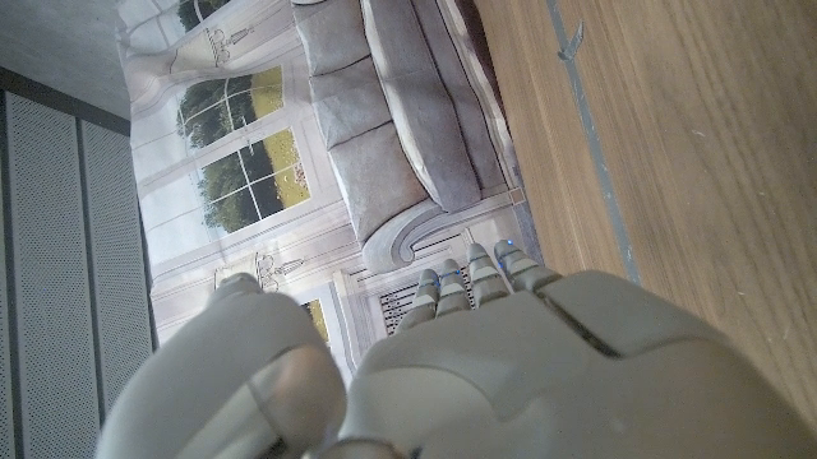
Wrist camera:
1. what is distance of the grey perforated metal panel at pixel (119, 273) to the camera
About 1.192 m.
